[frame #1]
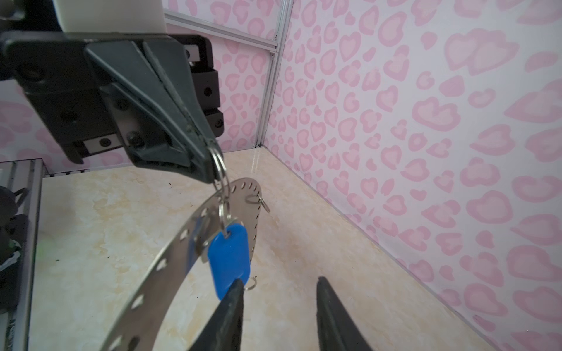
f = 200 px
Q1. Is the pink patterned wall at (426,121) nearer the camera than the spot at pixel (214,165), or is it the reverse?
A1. spot at pixel (214,165)

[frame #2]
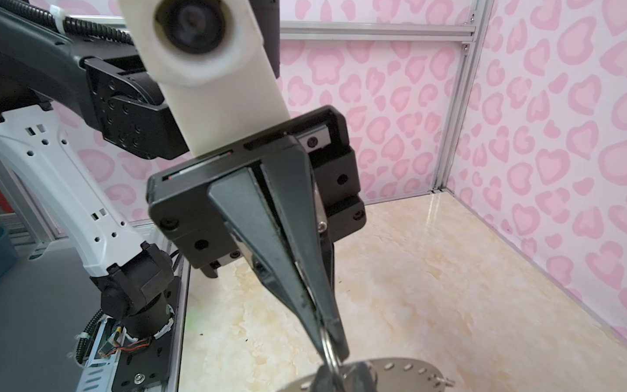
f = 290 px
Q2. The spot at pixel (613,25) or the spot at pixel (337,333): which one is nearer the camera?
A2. spot at pixel (337,333)

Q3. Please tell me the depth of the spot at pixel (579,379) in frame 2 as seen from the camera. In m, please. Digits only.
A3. 0.398

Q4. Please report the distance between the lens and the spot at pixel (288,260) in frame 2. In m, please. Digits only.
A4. 0.109

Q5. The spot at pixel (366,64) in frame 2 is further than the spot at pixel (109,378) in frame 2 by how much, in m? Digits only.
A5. 0.281

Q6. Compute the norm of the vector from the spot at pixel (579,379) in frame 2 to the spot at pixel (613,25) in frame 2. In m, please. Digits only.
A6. 0.543

